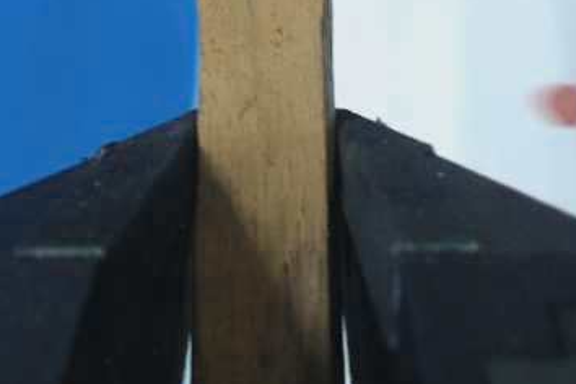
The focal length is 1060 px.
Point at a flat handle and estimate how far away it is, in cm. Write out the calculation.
Location: (262, 87)
Opposite edges: (199, 112), (330, 109)
Apparent span = sqrt((330 - 199)^2 + (112 - 109)^2) = 131 px
True span: about 1.7 cm
Distance = focal length * true span / apparent span = 1060 * 1.7 / 131 = 13.8 cm
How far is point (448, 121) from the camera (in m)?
0.334
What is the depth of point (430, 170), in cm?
10.9
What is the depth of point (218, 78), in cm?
13.7
